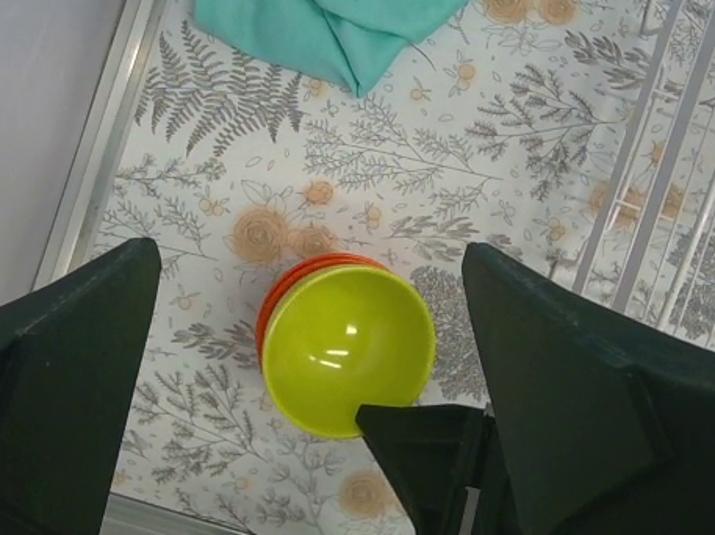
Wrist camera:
> The gripper tips — how far from the yellow-green bowl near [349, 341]?
28.3 centimetres
> Left/right offset of the dish rack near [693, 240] with respect to the end effector?
right 21.2 centimetres
> Along the approach direction, how far is the dish rack past the fingertips?
11.1 centimetres
